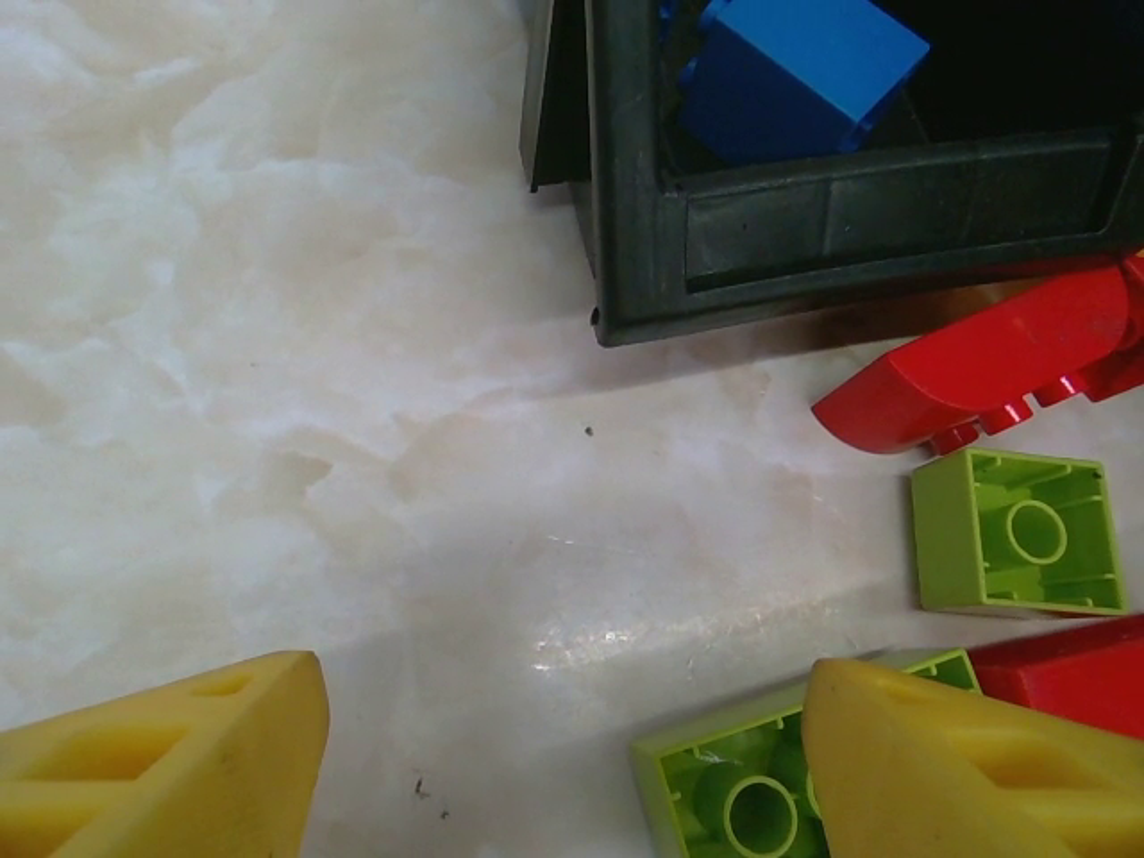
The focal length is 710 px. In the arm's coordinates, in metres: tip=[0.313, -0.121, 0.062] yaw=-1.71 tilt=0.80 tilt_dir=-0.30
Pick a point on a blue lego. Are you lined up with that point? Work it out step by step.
Blue lego: pixel (792, 79)
Spot straight below the gripper: (522, 687)
Error right in the image ≈ 0.049 m
Error up in the image ≈ 0.121 m
Image right, in the arm's axes = (cos(yaw), sin(yaw)) = (cos(-1.71), sin(-1.71)) = (-0.139, -0.990)
Image up, in the arm's axes = (-sin(yaw), cos(yaw)) = (0.990, -0.139)
Move = error right · image right + error up · image up = 0.049 · (-0.139, -0.990) + 0.121 · (0.990, -0.139) = (0.113, -0.065) m
New position = tip + move = (0.313, -0.121) + (0.113, -0.065) = (0.426, -0.186) m
Length of the move = √(0.113² + (-0.065)²) = 0.130 m
Lined up (within 0.02 m)? 0.130 ≥ 0.02, so no
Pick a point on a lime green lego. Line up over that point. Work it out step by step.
Lime green lego: pixel (1014, 535)
Spot straight below the gripper: (522, 687)
Error right in the image ≈ 0.103 m
Error up in the image ≈ 0.032 m
Image right, in the arm's axes = (cos(yaw), sin(yaw)) = (cos(-1.71), sin(-1.71)) = (-0.139, -0.990)
Image up, in the arm's axes = (-sin(yaw), cos(yaw)) = (0.990, -0.139)
Move = error right · image right + error up · image up = 0.103 · (-0.139, -0.990) + 0.032 · (0.990, -0.139) = (0.017, -0.106) m
New position = tip + move = (0.313, -0.121) + (0.017, -0.106) = (0.330, -0.227) m
Length of the move = √(0.017² + (-0.106)²) = 0.107 m
Lined up to begin with (within 0.02 m)? 0.107 ≥ 0.02, so no
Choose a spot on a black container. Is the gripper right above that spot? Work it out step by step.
Black container: pixel (1003, 170)
Spot straight below the gripper: (522, 687)
Error right in the image ≈ 0.083 m
Error up in the image ≈ 0.093 m
Image right, in the arm's axes = (cos(yaw), sin(yaw)) = (cos(-1.71), sin(-1.71)) = (-0.139, -0.990)
Image up, in the arm's axes = (-sin(yaw), cos(yaw)) = (0.990, -0.139)
Move = error right · image right + error up · image up = 0.083 · (-0.139, -0.990) + 0.093 · (0.990, -0.139) = (0.081, -0.095) m
New position = tip + move = (0.313, -0.121) + (0.081, -0.095) = (0.394, -0.216) m
Length of the move = √(0.081² + (-0.095)²) = 0.125 m
Lined up (within 0.02 m)? 0.125 ≥ 0.02, so no
